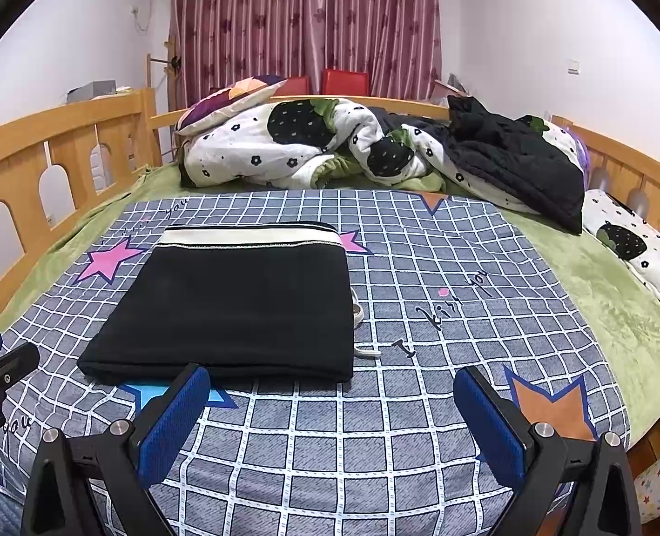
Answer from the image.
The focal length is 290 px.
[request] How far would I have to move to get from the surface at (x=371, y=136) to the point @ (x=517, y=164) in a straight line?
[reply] Approx. 445 mm
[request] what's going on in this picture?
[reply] two robot grippers reach over a wooden bed where a folded black cloth item lies on a checked sheet, with rumpled bedding behind it.
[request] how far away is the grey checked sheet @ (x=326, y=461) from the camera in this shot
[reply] Approx. 199 mm
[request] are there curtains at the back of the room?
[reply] yes, patterned curtains hang at the back.
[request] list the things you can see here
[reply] bed, folded black cloth, checked sheet, rumpled bedding, pillow, curtains, grippers
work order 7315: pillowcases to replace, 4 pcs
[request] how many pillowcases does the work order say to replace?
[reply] 4 pcs
